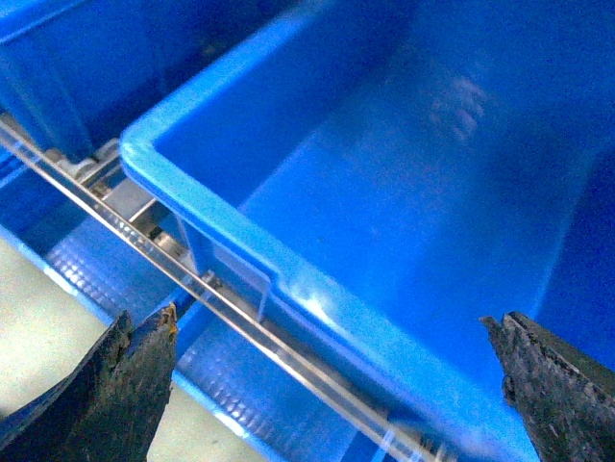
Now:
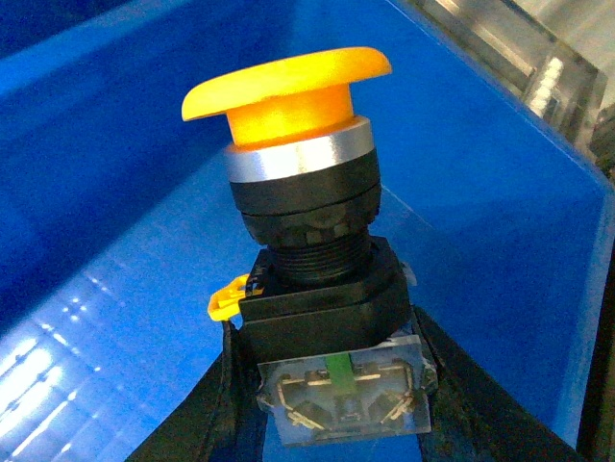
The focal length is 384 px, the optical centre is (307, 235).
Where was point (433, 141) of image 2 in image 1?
[524, 47]
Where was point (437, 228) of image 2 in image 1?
[530, 129]
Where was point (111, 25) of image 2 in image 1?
out of view
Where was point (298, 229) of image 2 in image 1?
moved
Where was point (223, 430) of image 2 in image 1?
on the gripper
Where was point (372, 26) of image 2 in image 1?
out of view
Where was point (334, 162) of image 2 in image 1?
out of view
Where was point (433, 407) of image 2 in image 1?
on the gripper
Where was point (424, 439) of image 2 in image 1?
on the gripper
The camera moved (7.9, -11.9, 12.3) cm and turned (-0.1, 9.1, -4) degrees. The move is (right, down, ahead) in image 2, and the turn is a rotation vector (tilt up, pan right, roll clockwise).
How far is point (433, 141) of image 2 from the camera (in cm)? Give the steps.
Match in image 1: (524, 47)
Lens distortion: small
With the camera's turn undone = (524, 47) rotated by (0.1, -9.1, 4) degrees = (461, 72)
Shift in y = 72 - 141 = -69 px
Pixels from centre = 72 - 235 = -163 px
Depth = (focal length * move down - pixels from centre * move ahead) / shift = (384 * (-11.9) - (-163) * 12.3) / (-69) = (-4569.6 - (-2004.9)) / (-69) = -2564.7 / (-69) = 37.2 cm
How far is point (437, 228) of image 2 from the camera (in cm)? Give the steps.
Match in image 1: (530, 129)
Lens distortion: small
With the camera's turn undone = (530, 129) rotated by (0.1, -9.1, 4) degrees = (461, 149)
Shift in y = 149 - 228 = -79 px
Pixels from centre = 149 - 235 = -86 px
Depth = (focal length * move down - pixels from centre * move ahead) / shift = (384 * (-11.9) - (-86) * 12.3) / (-79) = (-4569.6 - (-1057.8)) / (-79) = -3511.8 / (-79) = 44.5 cm
